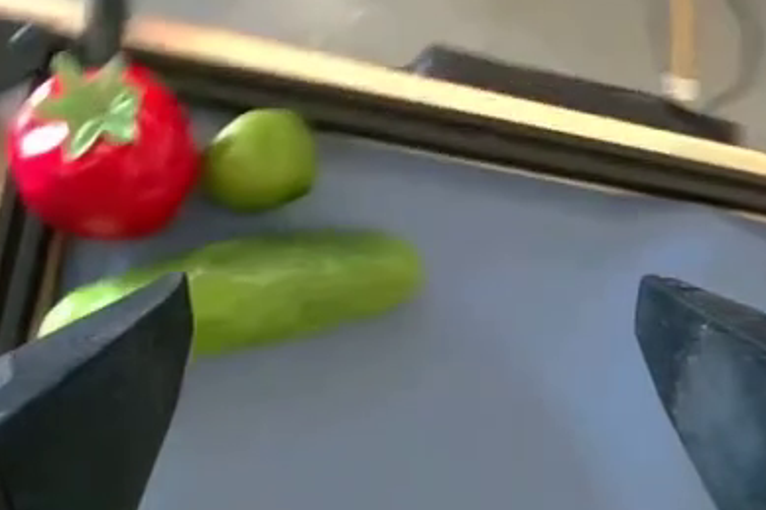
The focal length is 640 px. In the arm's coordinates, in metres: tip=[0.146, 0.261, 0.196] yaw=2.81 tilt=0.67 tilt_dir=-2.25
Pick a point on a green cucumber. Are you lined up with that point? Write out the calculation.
Green cucumber: pixel (241, 288)
Where the gripper would land, going straight down: (280, 344)
Error right in the picture ≈ -0.018 m
Error up in the picture ≈ 0.021 m
Picture right, in the arm's axes = (cos(yaw), sin(yaw)) = (cos(2.81), sin(2.81)) = (-0.946, 0.326)
Picture up, in the arm's axes = (-sin(yaw), cos(yaw)) = (-0.326, -0.946)
Move = error right · picture right + error up · picture up = -0.018 · (-0.946, 0.326) + 0.021 · (-0.326, -0.946) = (0.010, -0.026) m
New position = tip + move = (0.146, 0.261) + (0.010, -0.026) = (0.156, 0.235) m
Length of the move = √(0.010² + (-0.026)²) = 0.028 m
Lined up (within 0.02 m)? 0.028 ≥ 0.02, so no
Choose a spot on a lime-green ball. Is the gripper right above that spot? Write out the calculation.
Lime-green ball: pixel (258, 158)
Where the gripper would land, going straight down: (280, 344)
Error right in the picture ≈ -0.013 m
Error up in the picture ≈ 0.077 m
Picture right, in the arm's axes = (cos(yaw), sin(yaw)) = (cos(2.81), sin(2.81)) = (-0.946, 0.326)
Picture up, in the arm's axes = (-sin(yaw), cos(yaw)) = (-0.326, -0.946)
Move = error right · picture right + error up · picture up = -0.013 · (-0.946, 0.326) + 0.077 · (-0.326, -0.946) = (-0.013, -0.077) m
New position = tip + move = (0.146, 0.261) + (-0.013, -0.077) = (0.133, 0.184) m
Length of the move = √((-0.013)² + (-0.077)²) = 0.078 m
Lined up (within 0.02 m)? 0.078 ≥ 0.02, so no
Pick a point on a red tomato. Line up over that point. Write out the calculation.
Red tomato: pixel (103, 156)
Where the gripper would land, going straight down: (280, 344)
Error right in the picture ≈ -0.071 m
Error up in the picture ≈ 0.063 m
Picture right, in the arm's axes = (cos(yaw), sin(yaw)) = (cos(2.81), sin(2.81)) = (-0.946, 0.326)
Picture up, in the arm's axes = (-sin(yaw), cos(yaw)) = (-0.326, -0.946)
Move = error right · picture right + error up · picture up = -0.071 · (-0.946, 0.326) + 0.063 · (-0.326, -0.946) = (0.047, -0.083) m
New position = tip + move = (0.146, 0.261) + (0.047, -0.083) = (0.193, 0.178) m
Length of the move = √(0.047² + (-0.083)²) = 0.095 m
Already lined up (within 0.02 m)? 0.095 ≥ 0.02, so no
